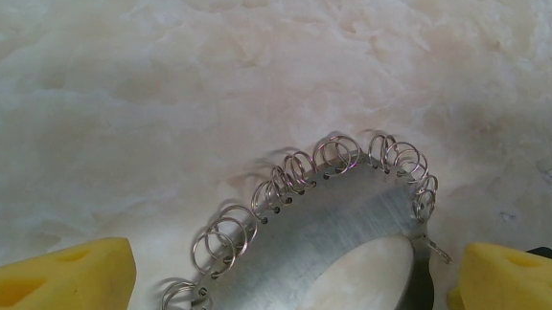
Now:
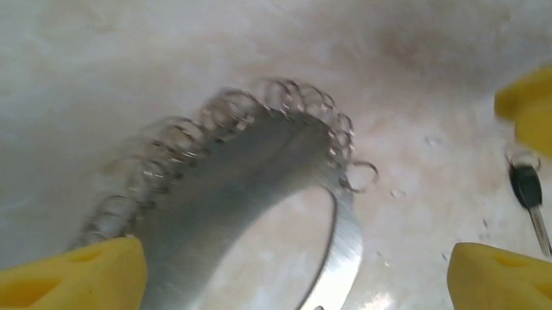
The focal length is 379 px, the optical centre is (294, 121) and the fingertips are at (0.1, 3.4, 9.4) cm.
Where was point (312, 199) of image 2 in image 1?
[394, 246]
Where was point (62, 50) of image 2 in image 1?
[215, 75]
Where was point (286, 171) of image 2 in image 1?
[375, 215]
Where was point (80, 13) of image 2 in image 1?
[232, 48]
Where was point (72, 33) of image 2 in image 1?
[224, 63]
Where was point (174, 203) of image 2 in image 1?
[282, 223]
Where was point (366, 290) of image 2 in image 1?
out of view
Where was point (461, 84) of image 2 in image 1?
[538, 168]
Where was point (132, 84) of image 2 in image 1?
[264, 114]
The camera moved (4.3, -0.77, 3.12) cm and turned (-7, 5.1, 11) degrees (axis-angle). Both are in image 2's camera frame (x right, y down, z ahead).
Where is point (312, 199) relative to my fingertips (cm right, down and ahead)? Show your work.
Match in image 1: (394, 246)
Lens distortion: small
Without the rotation = (394, 246) rotated by (7, -5.1, -11) degrees = (373, 178)
Shift in x = 373 - 312 = 61 px
Pixels from centre = 373 - 294 = 79 px
Depth = (focal length · move right - pixels from centre · move ahead) / shift = (379 · 4.3 - 79 · 3.12) / 61 = (1629.7 - 246.48) / 61 = 1383.22 / 61 = 22.7 cm
Right of the camera = (x - centre x) · depth / focal length = (312 - 294) · 22.7 / 379 = 1.1 cm
Down from the camera = (y - centre y) · depth / focal length = (199 - 121) · 22.7 / 379 = 4.7 cm
From the fingertips = (right, down, depth) - fingertips = (1.1, 4.7, 22.7) - (0.1, 3.4, 9.4) = (1.0, 1.3, 13.3) cm
Between the fingers? no
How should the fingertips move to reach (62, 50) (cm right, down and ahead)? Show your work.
Match in image 1: (215, 75)
Lens distortion: small
Without the rotation = (215, 75) rotated by (7, -5.1, -11) degrees = (165, 46)
Shift in x = 165 - 62 = 103 px
Pixels from centre = 165 - 294 = -129 px
Depth = (focal length · move right - pixels from centre · move ahead) / shift = (379 · 4.3 - (-129) · 3.12) / 103 = (1629.7 - (-402.48)) / 103 = 2032.18 / 103 = 19.7 cm
Right of the camera ≈ -12.2 cm
Down from the camera ≈ -3.8 cm
From the fingertips = (right, down, depth) - fingertips = (-12.2, -3.8, 19.7) - (0.1, 3.4, 9.4) = (-12.3, -7.2, 10.3) cm
Between the fingers? no
